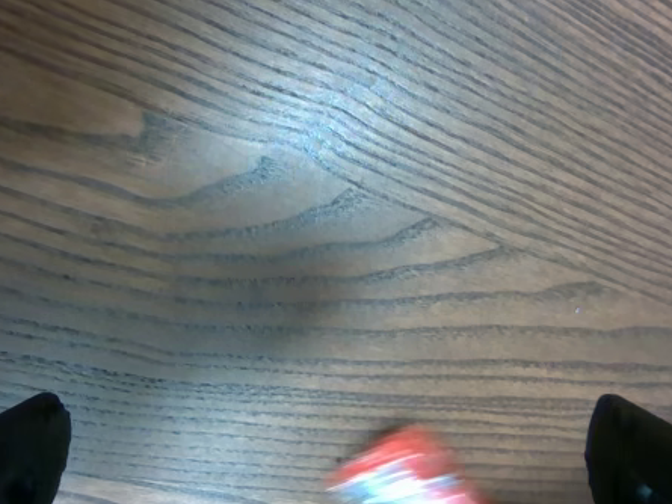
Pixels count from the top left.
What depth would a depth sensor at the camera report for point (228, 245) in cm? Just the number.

15.7

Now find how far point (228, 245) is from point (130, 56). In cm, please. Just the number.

6.2

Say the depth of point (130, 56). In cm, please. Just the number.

13.5

